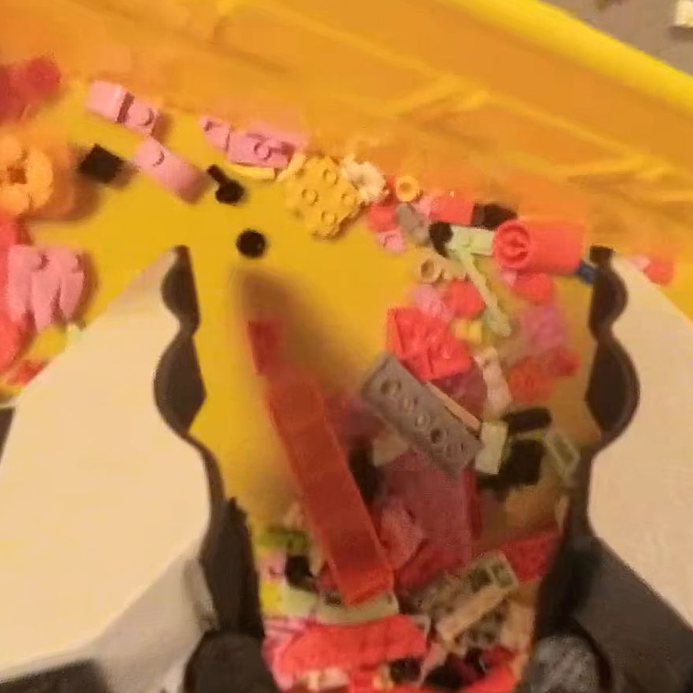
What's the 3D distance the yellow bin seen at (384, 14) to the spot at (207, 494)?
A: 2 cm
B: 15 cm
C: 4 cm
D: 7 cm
D
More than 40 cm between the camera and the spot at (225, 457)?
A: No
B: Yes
A
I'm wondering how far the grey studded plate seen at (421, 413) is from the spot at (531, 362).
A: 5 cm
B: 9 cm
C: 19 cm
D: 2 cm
A
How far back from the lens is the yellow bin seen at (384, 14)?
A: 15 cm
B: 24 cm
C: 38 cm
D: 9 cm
D
